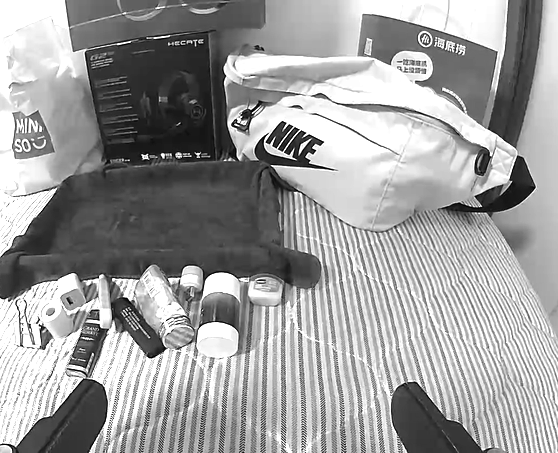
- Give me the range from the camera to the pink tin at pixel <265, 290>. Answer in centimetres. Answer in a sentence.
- The pink tin at pixel <265, 290> sits 32.0 cm from the camera.
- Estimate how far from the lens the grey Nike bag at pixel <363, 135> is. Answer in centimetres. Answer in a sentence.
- Judging by eye, the grey Nike bag at pixel <363, 135> is 38.4 cm from the camera.
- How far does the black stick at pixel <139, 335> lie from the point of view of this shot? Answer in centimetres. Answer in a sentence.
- The black stick at pixel <139, 335> is at a depth of 27.8 cm.
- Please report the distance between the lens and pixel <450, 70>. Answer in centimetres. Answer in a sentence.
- The z-distance from the camera to pixel <450, 70> is 46.2 cm.
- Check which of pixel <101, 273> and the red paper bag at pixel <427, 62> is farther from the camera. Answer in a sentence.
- In terms of distance to the camera, between pixel <101, 273> and the red paper bag at pixel <427, 62> the larger belongs to the red paper bag at pixel <427, 62>.
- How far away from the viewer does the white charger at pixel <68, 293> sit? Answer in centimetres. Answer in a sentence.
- The camera sees the white charger at pixel <68, 293> at a depth of 29.7 cm.
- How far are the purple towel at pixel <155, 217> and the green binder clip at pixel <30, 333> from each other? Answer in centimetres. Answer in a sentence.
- The real-world distance between the purple towel at pixel <155, 217> and the green binder clip at pixel <30, 333> is approximately 22.7 cm.
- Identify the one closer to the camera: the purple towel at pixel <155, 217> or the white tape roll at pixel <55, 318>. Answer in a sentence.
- For the purple towel at pixel <155, 217> versus the white tape roll at pixel <55, 318>, closer to the camera is the white tape roll.
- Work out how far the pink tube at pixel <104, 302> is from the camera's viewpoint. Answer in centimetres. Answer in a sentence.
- The photo places the pink tube at pixel <104, 302> at a depth of 29.0 cm.
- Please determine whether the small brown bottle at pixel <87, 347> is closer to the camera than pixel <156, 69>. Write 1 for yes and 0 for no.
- 1
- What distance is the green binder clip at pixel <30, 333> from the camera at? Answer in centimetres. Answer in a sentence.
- In this image, the depth of the green binder clip at pixel <30, 333> is roughly 26.1 cm.
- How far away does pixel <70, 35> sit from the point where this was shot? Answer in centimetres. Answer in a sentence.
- The photo places pixel <70, 35> at a depth of 40.9 cm.
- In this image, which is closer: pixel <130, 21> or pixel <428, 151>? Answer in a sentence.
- Weighing pixel <130, 21> against pixel <428, 151> for camera distance, the nearer is pixel <428, 151>.
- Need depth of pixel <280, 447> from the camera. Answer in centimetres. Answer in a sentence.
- In this image, the depth of pixel <280, 447> is roughly 21.2 cm.
